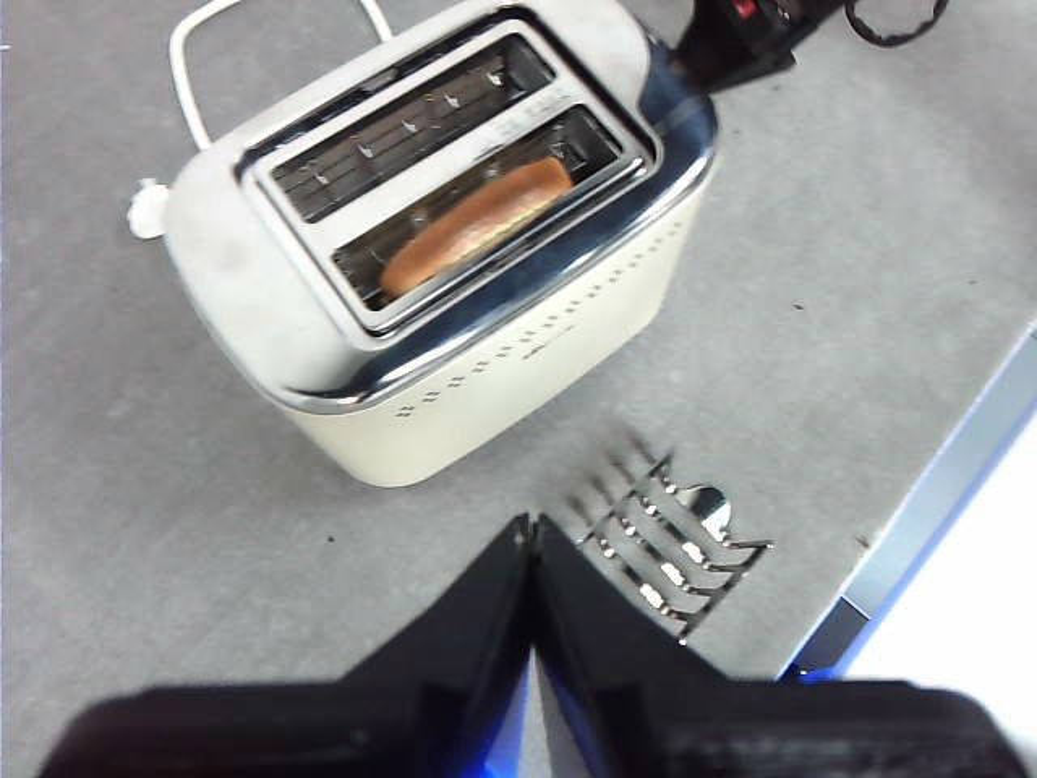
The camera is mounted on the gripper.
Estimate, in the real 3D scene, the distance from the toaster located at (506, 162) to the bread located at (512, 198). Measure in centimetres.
3.9cm

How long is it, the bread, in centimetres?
10.0cm

